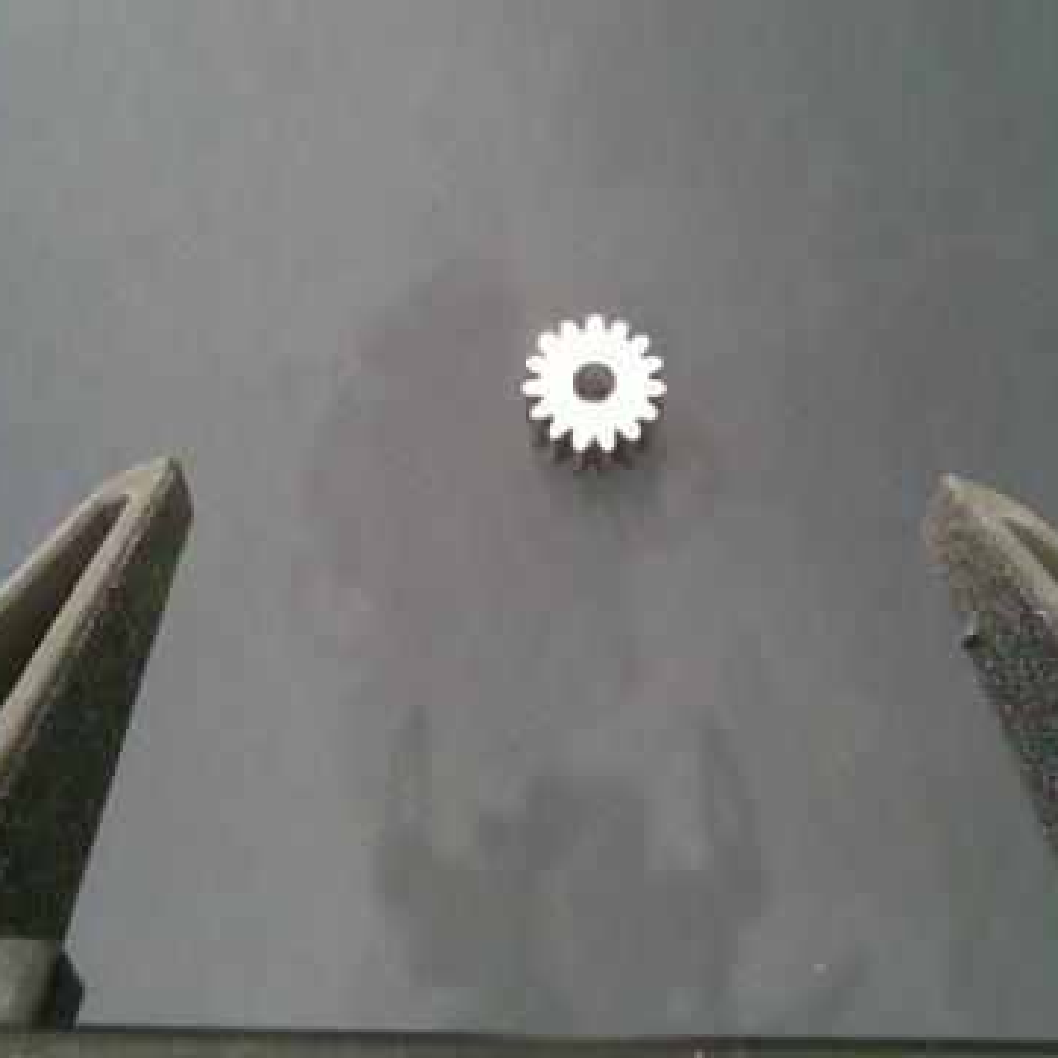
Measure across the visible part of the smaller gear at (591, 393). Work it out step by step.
Real size ≈ 4.8 cm
Endpoints: (527, 393), (662, 393)
Size in the image = 662 − 527 = 135 px
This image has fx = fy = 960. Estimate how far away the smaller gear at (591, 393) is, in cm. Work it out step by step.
Distance = focal length × real size / size in the image = 960 × 4.8 / 135 = 34.1 cm
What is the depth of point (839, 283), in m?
0.378
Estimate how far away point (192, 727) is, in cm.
36.1
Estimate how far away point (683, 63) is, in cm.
40.4
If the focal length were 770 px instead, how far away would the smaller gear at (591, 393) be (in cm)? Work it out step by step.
Distance = focal length × real size / size in the image = 770 × 4.8 / 135 = 27.4 cm
